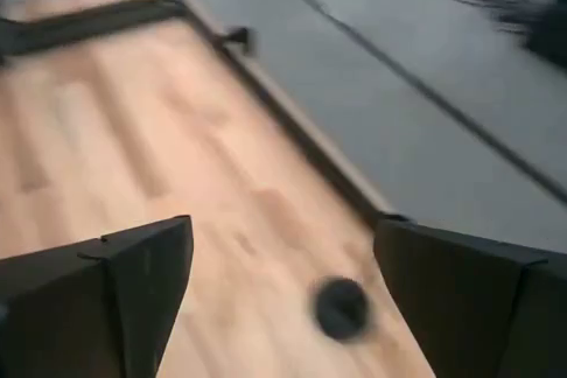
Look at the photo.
the dark round hollow at (x=341, y=302) aperture needed: 5.9 cm
the dark round hollow at (x=341, y=302) z distance from camera: 39.9 cm
